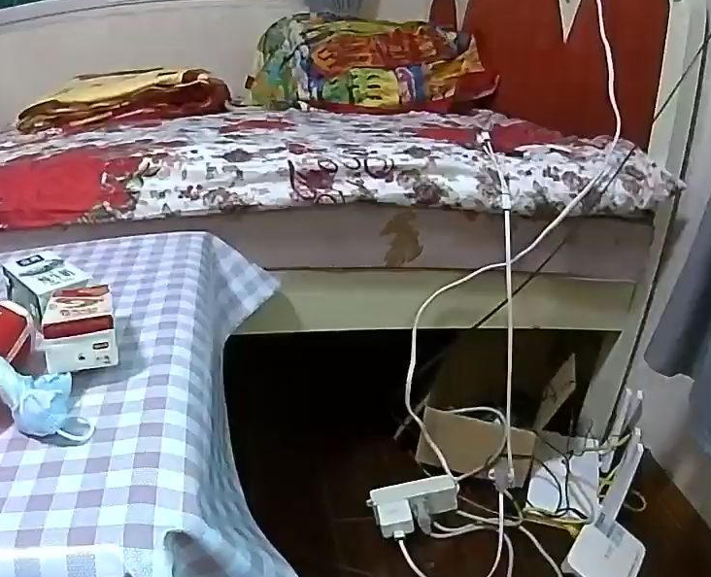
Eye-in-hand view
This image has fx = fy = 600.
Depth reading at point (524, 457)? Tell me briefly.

Depth: 930 millimetres.

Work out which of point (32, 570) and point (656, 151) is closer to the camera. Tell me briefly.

Pretty sure it's point (32, 570).

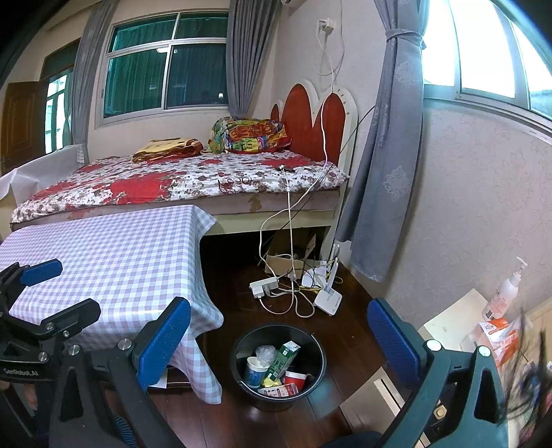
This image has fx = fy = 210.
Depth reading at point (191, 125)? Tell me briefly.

Depth: 1942 millimetres.

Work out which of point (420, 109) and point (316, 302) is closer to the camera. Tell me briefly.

Pretty sure it's point (420, 109).

